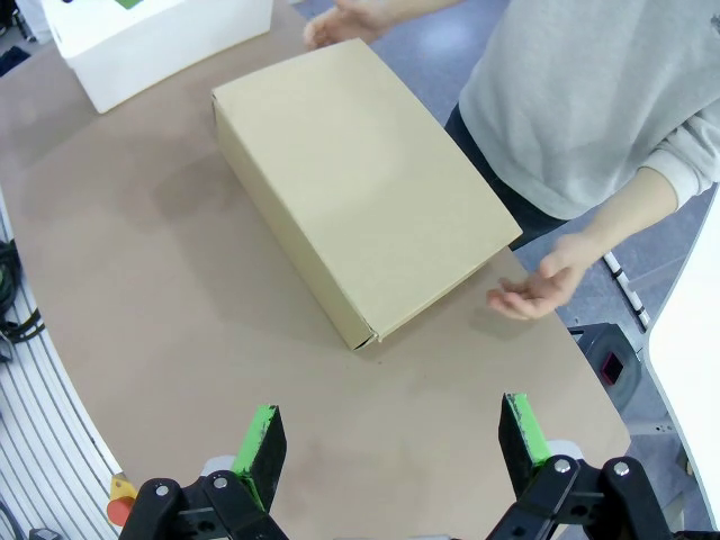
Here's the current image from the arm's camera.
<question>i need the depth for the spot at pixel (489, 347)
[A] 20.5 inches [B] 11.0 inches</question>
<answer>A</answer>
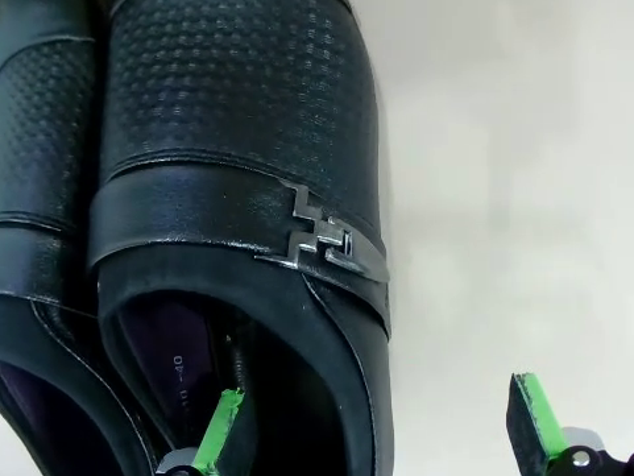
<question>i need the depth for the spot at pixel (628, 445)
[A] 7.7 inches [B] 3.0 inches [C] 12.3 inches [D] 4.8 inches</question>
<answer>A</answer>
